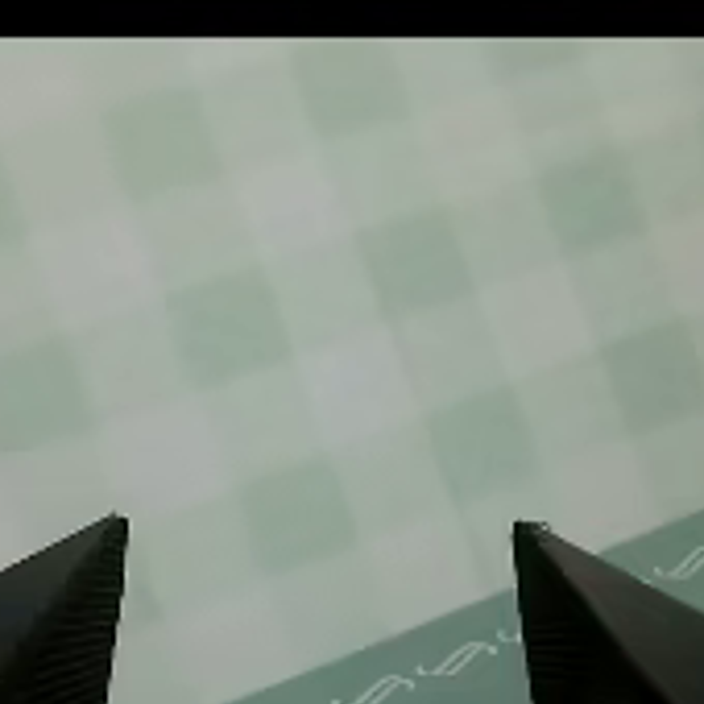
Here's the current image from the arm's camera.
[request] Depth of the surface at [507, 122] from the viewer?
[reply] The z-distance from the camera to the surface at [507, 122] is 410mm.
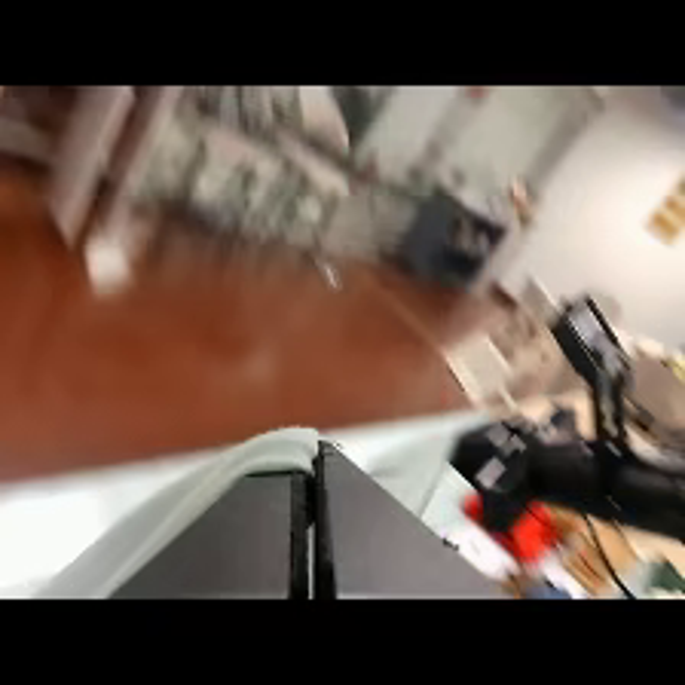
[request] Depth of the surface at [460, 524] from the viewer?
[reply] The z-distance from the camera to the surface at [460, 524] is 1444mm.
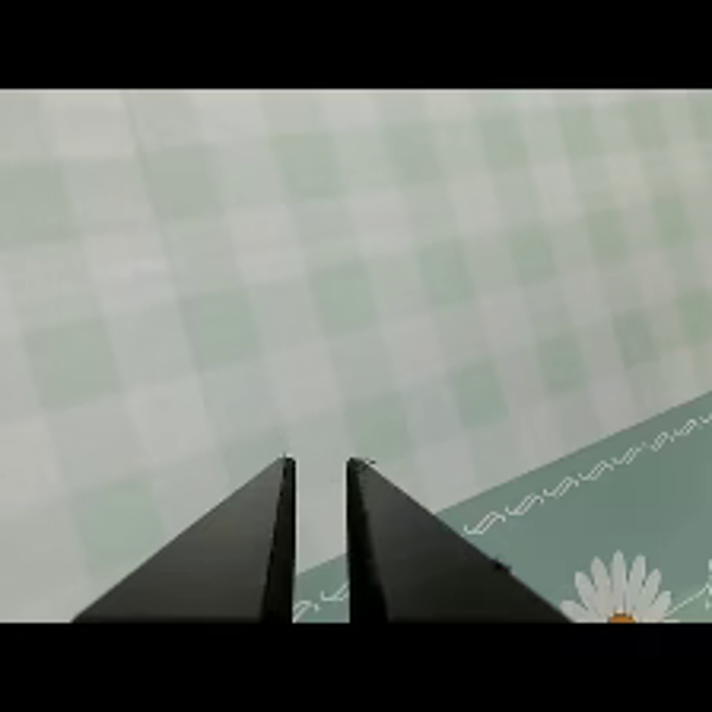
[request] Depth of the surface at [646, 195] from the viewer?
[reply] The z-distance from the camera to the surface at [646, 195] is 582mm.
